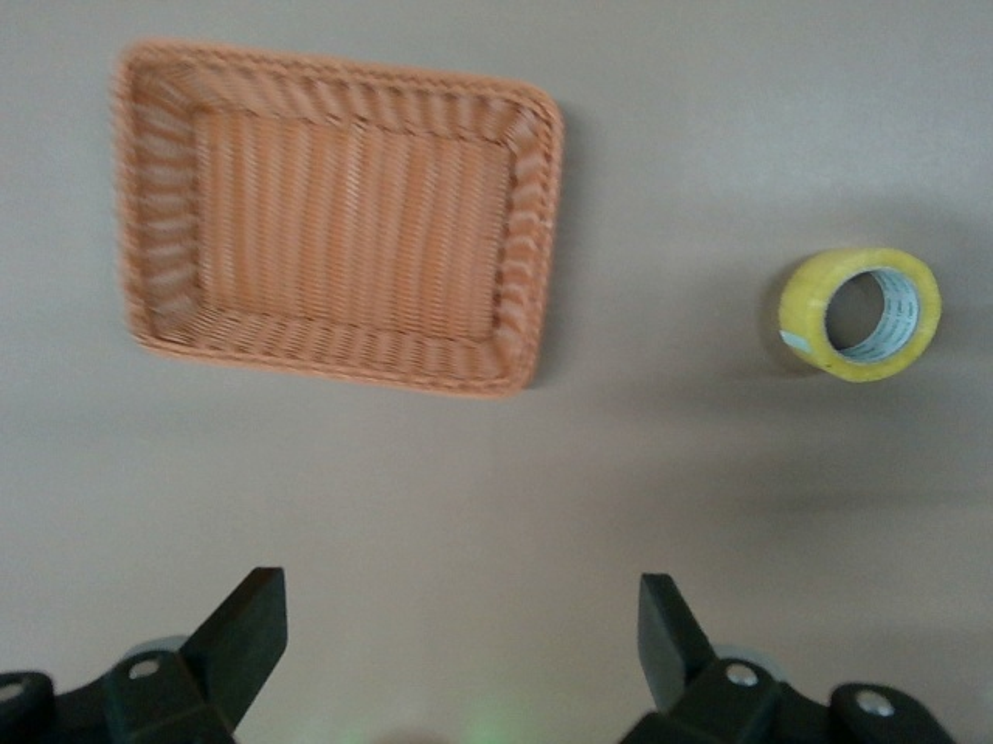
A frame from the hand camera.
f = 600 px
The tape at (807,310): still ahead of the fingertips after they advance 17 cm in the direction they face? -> Yep.
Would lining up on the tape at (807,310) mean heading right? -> Yep.
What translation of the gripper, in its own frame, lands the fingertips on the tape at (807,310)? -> Right 26.5 cm, up 8.9 cm, forward 34.3 cm.
